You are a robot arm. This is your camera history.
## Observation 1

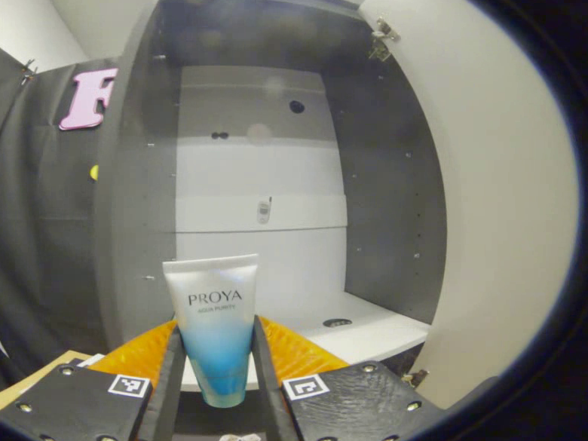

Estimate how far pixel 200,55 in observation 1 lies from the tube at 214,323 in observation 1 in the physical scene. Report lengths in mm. 638
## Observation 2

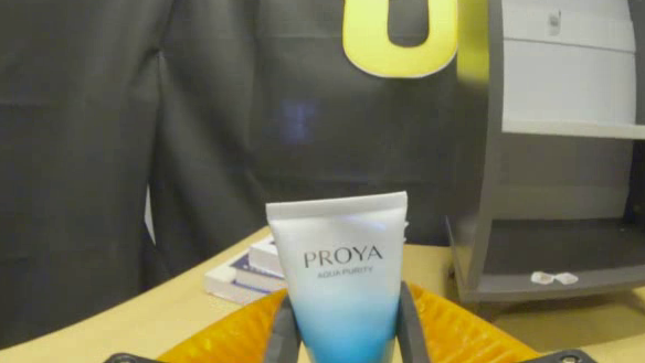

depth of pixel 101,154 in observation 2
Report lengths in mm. 786
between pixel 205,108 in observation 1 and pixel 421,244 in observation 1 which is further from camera pixel 205,108 in observation 1
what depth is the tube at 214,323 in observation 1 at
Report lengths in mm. 107
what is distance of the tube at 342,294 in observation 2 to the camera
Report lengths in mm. 119
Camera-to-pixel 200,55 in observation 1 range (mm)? 431
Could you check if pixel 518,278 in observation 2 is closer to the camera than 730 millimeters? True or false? True
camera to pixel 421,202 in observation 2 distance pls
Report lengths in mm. 859
